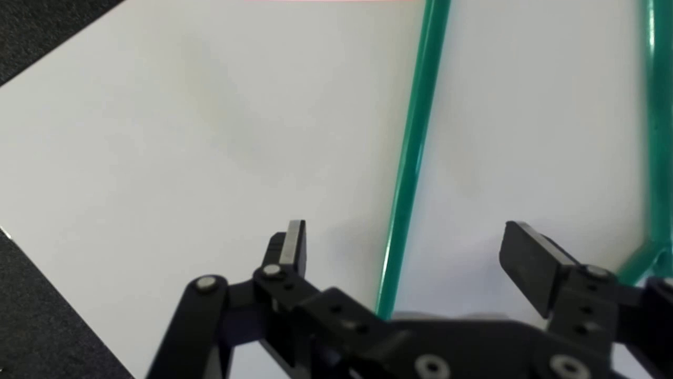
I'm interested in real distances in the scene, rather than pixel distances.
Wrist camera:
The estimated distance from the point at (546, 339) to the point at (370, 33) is 11.9 cm.
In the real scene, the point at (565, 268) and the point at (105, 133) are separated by 19.3 cm, point to point.
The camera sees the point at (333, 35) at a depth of 14.5 cm.
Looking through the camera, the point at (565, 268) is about 11.6 cm away.
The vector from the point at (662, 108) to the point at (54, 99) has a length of 25.4 cm.
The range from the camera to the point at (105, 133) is 16.6 cm.
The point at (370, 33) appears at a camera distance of 14.3 cm.
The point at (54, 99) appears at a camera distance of 16.1 cm.
